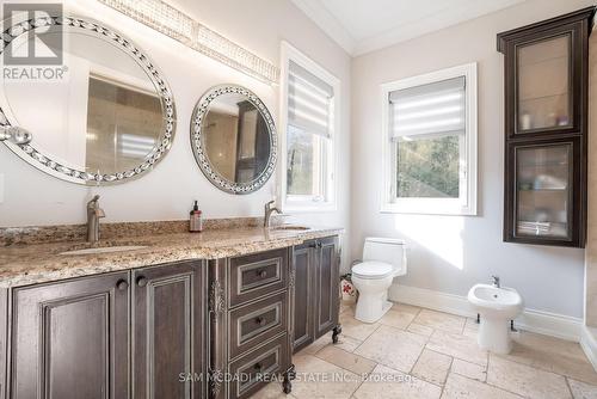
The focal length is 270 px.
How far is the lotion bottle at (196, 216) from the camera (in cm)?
168.9
